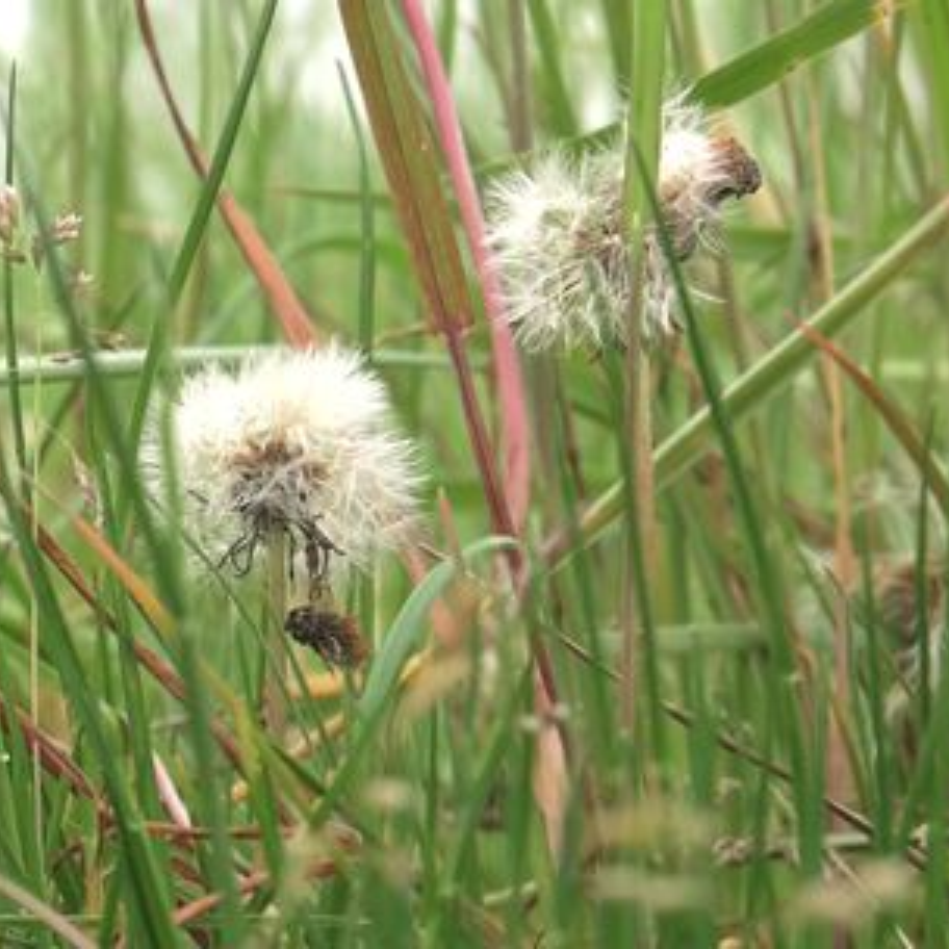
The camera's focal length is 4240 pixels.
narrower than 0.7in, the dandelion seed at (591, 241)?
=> no
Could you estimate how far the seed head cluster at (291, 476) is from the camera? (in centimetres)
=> Its depth is about 56.0cm.
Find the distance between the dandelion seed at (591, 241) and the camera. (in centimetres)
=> Estimated at 57.6cm.
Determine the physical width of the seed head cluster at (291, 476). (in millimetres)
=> That'd be about 31mm.
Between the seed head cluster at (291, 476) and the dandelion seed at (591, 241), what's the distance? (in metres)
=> Best guess: 0.054m.
